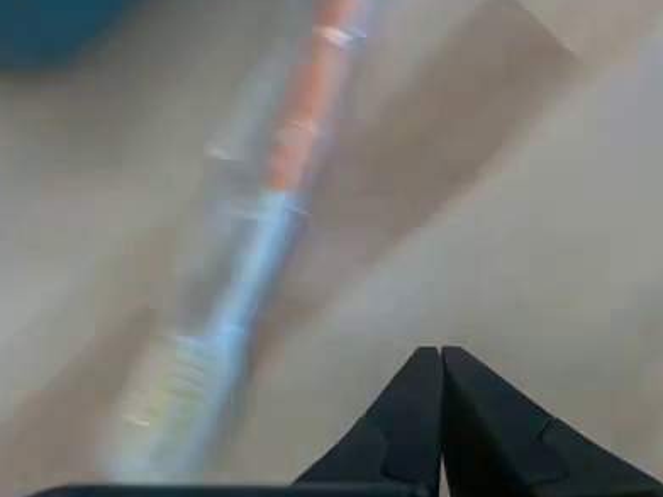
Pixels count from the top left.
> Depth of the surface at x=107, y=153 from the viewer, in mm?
I'd estimate 137 mm.
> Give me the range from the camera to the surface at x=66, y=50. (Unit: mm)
Around 140 mm.
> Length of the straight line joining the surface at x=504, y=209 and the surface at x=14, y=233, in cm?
11.3 cm or so.
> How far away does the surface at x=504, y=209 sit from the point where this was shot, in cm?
Roughly 12.0 cm.
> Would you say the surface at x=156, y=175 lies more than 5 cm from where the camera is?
Yes.
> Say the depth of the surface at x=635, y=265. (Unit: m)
It's about 0.113 m away.
